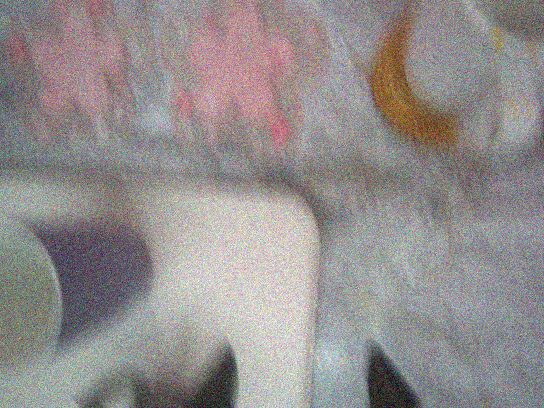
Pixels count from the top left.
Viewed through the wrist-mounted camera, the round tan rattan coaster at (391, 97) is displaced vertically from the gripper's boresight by 77 millimetres up.
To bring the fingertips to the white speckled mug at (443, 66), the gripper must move 83 millimetres to the right, 95 millimetres up and 101 millimetres forward.
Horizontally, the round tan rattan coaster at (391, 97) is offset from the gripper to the right.
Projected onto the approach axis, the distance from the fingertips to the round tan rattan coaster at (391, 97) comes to 165 millimetres.
